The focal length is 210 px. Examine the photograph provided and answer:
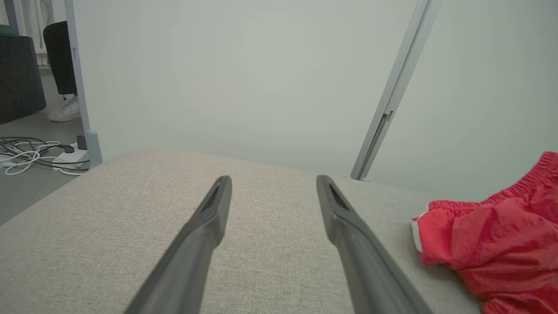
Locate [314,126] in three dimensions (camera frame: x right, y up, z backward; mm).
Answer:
(120, 139, -736)

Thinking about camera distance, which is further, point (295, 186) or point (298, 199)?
point (295, 186)

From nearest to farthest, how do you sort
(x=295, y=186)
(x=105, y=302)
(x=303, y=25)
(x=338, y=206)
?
1. (x=338, y=206)
2. (x=105, y=302)
3. (x=295, y=186)
4. (x=303, y=25)

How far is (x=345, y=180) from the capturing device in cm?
47.6

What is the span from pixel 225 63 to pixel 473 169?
0.985 meters

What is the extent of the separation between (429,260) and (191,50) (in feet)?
2.461

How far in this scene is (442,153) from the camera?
30.71 inches

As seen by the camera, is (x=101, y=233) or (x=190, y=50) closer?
(x=101, y=233)

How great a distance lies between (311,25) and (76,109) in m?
1.750

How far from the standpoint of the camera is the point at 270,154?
78.1cm

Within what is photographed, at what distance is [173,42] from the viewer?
0.625m

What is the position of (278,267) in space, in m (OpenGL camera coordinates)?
(-0.001, -0.112, -0.235)

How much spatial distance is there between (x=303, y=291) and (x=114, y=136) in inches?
33.97

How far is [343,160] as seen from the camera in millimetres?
791

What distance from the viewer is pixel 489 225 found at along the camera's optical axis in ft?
0.759

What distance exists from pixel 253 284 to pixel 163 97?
2.276 ft

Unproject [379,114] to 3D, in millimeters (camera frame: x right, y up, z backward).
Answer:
(343, 178, -726)

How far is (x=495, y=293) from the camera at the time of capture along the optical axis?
0.227 meters

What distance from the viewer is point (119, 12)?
587mm

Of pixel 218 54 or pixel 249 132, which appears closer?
pixel 218 54

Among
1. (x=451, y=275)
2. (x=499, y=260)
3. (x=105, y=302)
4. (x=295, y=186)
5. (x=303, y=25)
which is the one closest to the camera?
(x=105, y=302)

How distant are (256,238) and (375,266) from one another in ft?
0.728

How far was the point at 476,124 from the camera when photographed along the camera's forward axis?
727 mm
